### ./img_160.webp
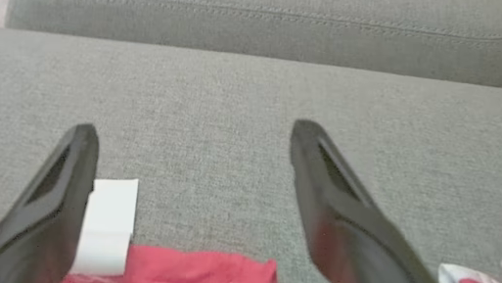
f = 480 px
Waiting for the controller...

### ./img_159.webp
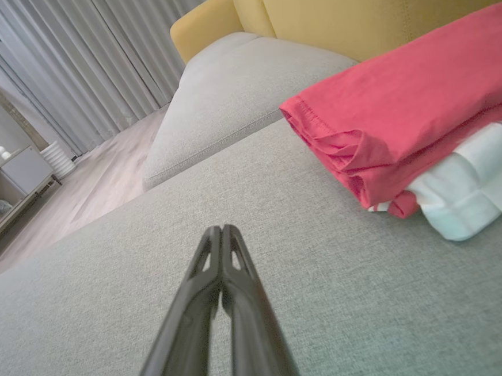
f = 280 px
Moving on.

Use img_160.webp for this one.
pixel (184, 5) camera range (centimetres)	44.8
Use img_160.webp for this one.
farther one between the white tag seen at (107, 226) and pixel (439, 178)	pixel (439, 178)
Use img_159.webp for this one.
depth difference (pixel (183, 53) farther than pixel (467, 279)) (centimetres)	250.1
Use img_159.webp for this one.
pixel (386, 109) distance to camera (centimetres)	19.5
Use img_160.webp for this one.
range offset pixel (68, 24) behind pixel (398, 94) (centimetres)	13.9
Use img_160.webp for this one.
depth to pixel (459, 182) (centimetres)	24.6
